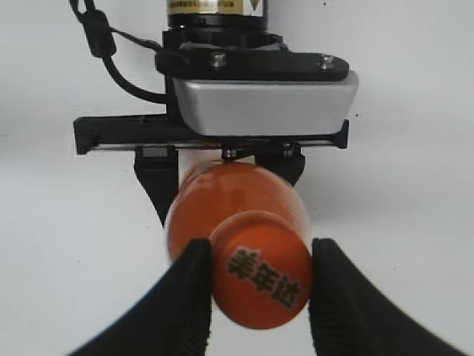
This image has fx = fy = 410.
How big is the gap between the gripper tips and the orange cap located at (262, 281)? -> 1.4 centimetres
